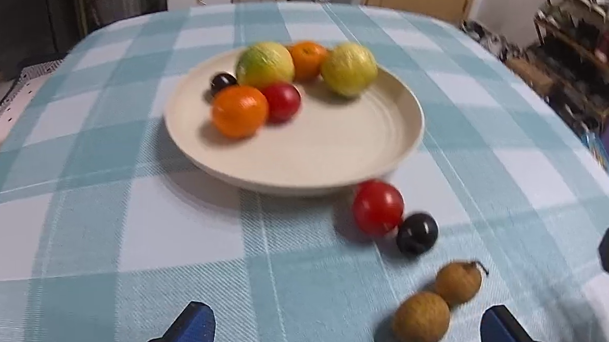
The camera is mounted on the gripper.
Can you tell me whether the red tomato or the cream plate is closer to the camera? The red tomato
Teleop here, how wide is the dark plum so I can set the jaws? 2.5 centimeters
What's the minimum gripper opening that fits around the red tomato? 2.9 centimeters
